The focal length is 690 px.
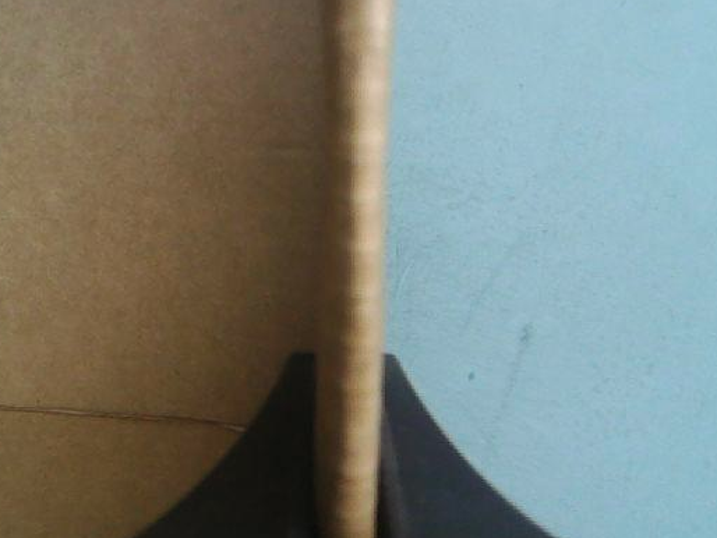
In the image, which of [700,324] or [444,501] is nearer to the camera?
[444,501]

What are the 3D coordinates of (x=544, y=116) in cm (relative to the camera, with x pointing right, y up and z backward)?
(10.8, 8.9, -40.2)

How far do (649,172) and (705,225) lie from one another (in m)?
0.04

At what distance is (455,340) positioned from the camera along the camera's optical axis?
37.5cm

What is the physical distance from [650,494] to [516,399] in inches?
3.20

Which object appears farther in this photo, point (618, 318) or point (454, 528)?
point (618, 318)

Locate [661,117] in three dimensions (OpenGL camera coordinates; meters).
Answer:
(0.178, 0.089, -0.409)

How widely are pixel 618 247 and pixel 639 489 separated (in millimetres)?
127

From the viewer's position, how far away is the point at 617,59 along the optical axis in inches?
16.24

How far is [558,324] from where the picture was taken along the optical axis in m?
0.38

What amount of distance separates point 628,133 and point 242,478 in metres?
0.38

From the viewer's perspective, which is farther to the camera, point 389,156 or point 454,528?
point 389,156

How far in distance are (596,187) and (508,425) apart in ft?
0.47

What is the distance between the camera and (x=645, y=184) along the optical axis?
0.40 meters

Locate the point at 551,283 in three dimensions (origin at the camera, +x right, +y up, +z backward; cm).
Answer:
(10.6, -0.8, -38.5)

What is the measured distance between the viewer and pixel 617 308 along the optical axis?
386 millimetres

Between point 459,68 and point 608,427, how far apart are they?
8.43 inches

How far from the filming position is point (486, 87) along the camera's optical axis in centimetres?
40.1

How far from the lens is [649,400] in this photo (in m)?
0.38

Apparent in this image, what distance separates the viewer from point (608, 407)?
377mm

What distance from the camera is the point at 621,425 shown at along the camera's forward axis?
37.6cm
